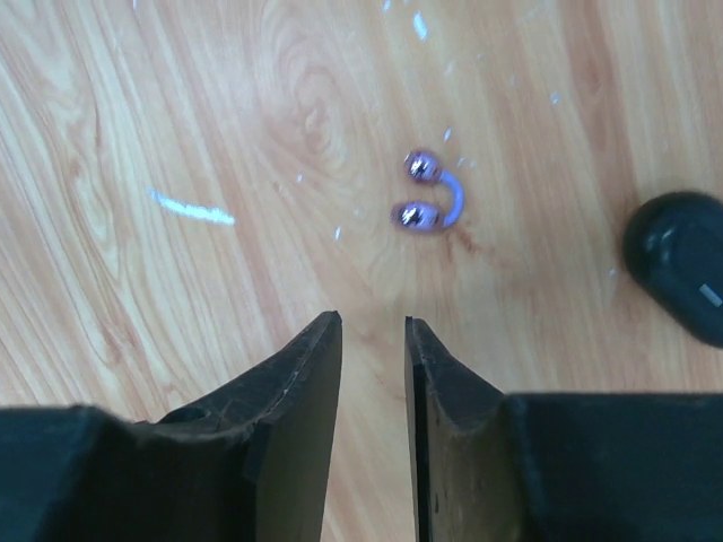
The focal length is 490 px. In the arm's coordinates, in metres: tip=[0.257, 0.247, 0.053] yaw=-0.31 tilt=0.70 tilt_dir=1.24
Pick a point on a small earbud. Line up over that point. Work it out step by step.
Small earbud: pixel (417, 215)
Going straight down, the gripper lands at: (374, 295)
Gap right in the image ≈ 0.016 m
Gap up in the image ≈ 0.031 m
Image right, in the arm's axes = (cos(yaw), sin(yaw)) = (cos(-0.31), sin(-0.31)) = (0.952, -0.305)
Image up, in the arm's axes = (-sin(yaw), cos(yaw)) = (0.305, 0.952)
Move = gap right × image right + gap up × image up = 0.016 × (0.952, -0.305) + 0.031 × (0.305, 0.952) = (0.025, 0.025) m
Target = tip + move = (0.257, 0.247) + (0.025, 0.025) = (0.282, 0.272) m
Length of the move = √(0.025² + 0.025²) = 0.035 m
Lined up already (within 0.02 m)? 0.035 ≥ 0.02, so no
